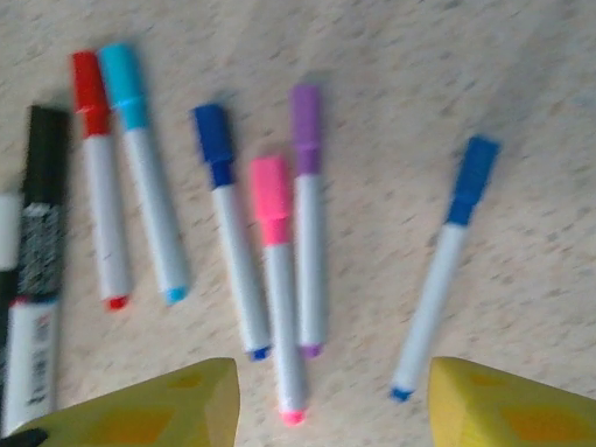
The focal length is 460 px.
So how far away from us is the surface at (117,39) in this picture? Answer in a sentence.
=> From where the picture was taken, the surface at (117,39) is about 19.9 cm away.
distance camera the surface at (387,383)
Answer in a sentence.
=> The camera is separated from the surface at (387,383) by 18.7 cm.
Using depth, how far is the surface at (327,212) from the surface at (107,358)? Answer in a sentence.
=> The segment joining the surface at (327,212) and the surface at (107,358) has a length of 11.4 cm.
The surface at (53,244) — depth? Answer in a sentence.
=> Seen from the camera, the surface at (53,244) lies at a depth of 19.5 cm.
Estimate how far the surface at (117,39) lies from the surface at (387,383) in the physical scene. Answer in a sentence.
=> The straight-line distance between the surface at (387,383) and the surface at (117,39) is 18.6 cm.
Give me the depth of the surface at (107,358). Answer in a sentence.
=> The distance from the camera to the surface at (107,358) is 20.4 cm.
